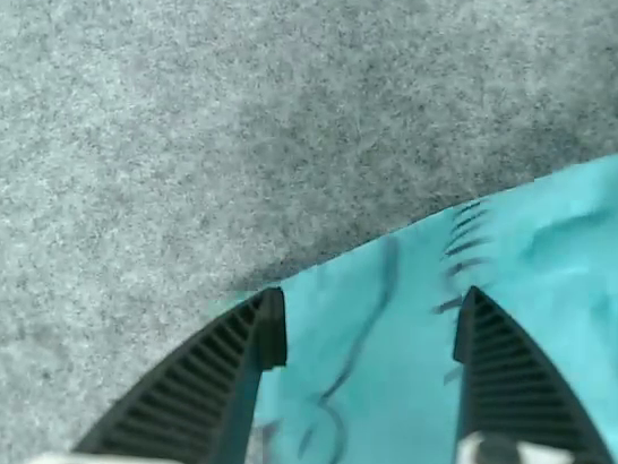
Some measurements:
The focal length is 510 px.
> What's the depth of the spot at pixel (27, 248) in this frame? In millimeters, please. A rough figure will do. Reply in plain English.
188 millimetres.
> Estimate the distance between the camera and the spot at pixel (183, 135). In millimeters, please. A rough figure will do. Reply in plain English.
Roughly 186 millimetres.
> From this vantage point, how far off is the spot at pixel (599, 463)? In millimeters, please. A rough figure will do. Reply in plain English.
73 millimetres.
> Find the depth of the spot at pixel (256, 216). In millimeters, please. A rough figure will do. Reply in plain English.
Around 186 millimetres.
